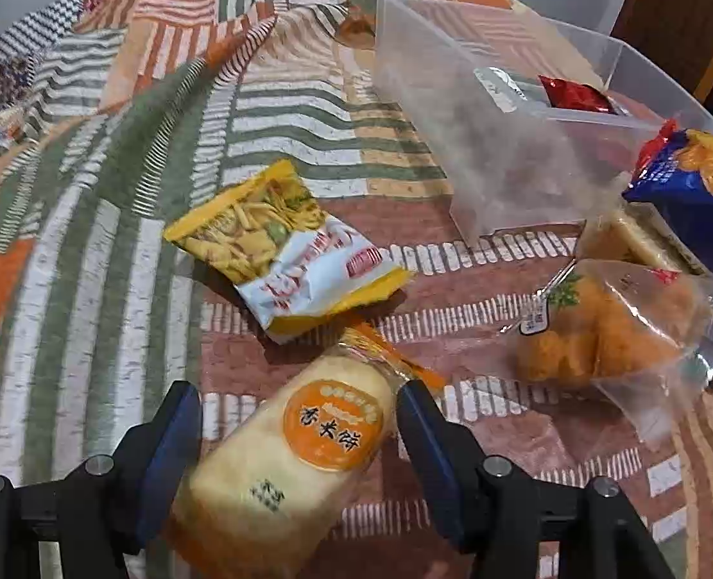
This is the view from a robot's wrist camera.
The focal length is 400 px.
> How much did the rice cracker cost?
Can't tell from the photo.
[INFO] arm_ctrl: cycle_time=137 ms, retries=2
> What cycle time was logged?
The logged cycle time was 137 ms.
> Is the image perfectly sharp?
No, it looks somewhat soft and grainy.
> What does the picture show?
A black gripper is over a wrapped rice cracker on a patterned cloth, with other packaged snacks and a clear plastic bin nearby.
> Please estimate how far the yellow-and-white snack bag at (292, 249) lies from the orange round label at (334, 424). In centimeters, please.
6.6
